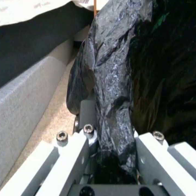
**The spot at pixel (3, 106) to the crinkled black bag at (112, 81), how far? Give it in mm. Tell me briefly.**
About 354 mm apart.

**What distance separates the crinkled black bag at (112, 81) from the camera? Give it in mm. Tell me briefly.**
Somewhere near 95 mm.

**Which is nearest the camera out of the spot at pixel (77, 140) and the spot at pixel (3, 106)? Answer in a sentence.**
The spot at pixel (77, 140) is closer to the camera.

